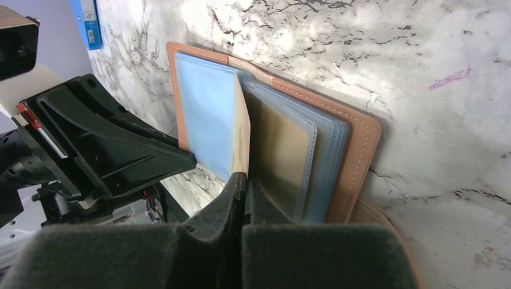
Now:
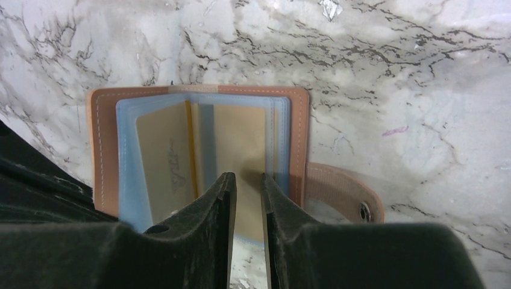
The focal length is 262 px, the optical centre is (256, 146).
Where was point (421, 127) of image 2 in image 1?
[493, 67]
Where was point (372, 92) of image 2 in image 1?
[408, 27]
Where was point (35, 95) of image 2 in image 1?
[136, 96]
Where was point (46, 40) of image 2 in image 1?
[134, 48]
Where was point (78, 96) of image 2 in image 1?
[157, 92]
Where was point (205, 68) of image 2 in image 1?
[232, 44]
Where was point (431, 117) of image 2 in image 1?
[509, 47]
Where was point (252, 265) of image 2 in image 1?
hidden
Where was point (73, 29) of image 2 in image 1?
[145, 34]
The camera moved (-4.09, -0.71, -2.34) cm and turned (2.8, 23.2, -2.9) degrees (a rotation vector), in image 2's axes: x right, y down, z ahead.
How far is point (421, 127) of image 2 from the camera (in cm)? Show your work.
Same point in image 1: (493, 67)
Lens distortion: small
Without the rotation = (493, 67) rotated by (-2.8, -23.2, 2.9) degrees = (347, 103)
Shift in x = 347 − 421 = -74 px
Pixels from centre = 347 − 256 = 91 px
Depth = (focal length × move right − pixels from centre × move ahead) / shift = (262 × (-4.09) − 91 × (-2.34)) / (-74) = (-1071.58 − (-212.94)) / (-74) = -858.64 / (-74) = 11.6 cm
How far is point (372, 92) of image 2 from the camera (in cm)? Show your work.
Same point in image 1: (408, 27)
Lens distortion: small
Without the rotation = (408, 27) rotated by (-2.8, -23.2, 2.9) degrees = (291, 61)
Shift in x = 291 − 372 = -81 px
Pixels from centre = 291 − 256 = 35 px
Depth = (focal length × move right − pixels from centre × move ahead) / shift = (262 × (-4.09) − 35 × (-2.34)) / (-81) = (-1071.58 − (-81.9)) / (-81) = -989.68 / (-81) = 12.2 cm
